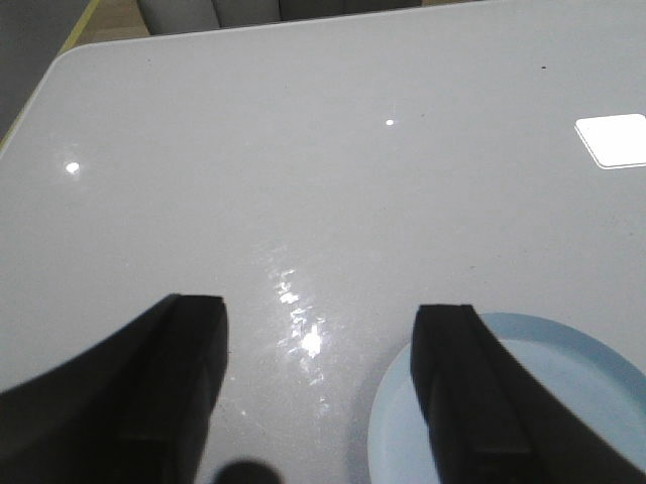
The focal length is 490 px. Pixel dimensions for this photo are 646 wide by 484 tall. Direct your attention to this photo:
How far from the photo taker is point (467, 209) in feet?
1.445

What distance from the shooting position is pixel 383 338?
36.3 centimetres

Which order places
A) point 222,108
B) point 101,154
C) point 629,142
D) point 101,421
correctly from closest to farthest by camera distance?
point 101,421
point 629,142
point 101,154
point 222,108

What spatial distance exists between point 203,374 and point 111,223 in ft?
1.362

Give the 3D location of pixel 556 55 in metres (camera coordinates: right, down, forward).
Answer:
(0.275, -0.193, 0.589)

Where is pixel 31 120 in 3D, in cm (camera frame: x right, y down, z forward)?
(-34.9, -11.9, 59.6)

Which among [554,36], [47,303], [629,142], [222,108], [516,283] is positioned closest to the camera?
[516,283]

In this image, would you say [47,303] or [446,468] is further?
[47,303]

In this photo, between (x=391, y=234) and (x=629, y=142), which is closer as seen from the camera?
(x=391, y=234)

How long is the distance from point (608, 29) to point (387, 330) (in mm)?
507

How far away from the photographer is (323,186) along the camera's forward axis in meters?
0.477

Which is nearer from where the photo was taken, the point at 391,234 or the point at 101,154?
the point at 391,234

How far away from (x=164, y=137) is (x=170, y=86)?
0.103 metres

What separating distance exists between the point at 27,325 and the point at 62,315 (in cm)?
2.7

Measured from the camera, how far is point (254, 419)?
1.086ft

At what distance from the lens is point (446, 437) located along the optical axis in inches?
3.39

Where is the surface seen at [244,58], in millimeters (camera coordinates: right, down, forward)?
(-104, -210, 650)

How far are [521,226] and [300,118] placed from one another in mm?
263

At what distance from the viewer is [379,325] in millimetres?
370

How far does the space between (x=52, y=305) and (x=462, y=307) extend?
15.52 inches

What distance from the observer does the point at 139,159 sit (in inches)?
20.86

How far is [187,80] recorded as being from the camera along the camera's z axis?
0.628 metres

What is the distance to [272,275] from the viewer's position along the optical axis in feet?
1.344
